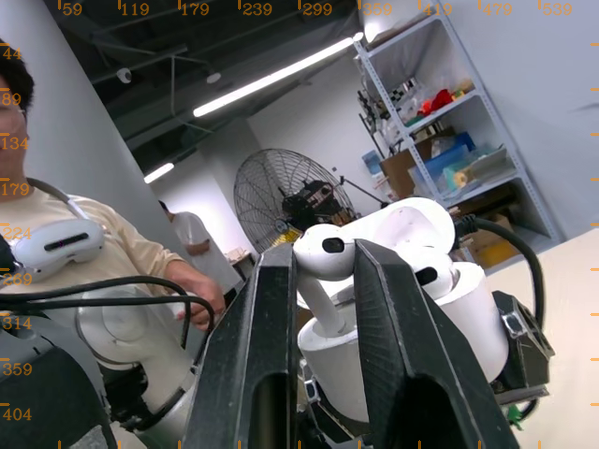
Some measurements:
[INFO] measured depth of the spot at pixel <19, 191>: 31 in
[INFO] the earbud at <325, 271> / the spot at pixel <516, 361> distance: 3 in
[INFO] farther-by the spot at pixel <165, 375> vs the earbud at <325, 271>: 7 in
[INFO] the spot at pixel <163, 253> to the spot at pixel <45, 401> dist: 34 in
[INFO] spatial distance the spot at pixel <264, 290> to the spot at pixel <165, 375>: 10 in
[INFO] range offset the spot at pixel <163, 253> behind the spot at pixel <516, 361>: 34 in
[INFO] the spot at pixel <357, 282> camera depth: 4 in
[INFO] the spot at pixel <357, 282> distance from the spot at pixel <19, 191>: 37 in
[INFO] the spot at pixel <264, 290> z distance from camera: 3 in
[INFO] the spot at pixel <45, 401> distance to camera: 6 in
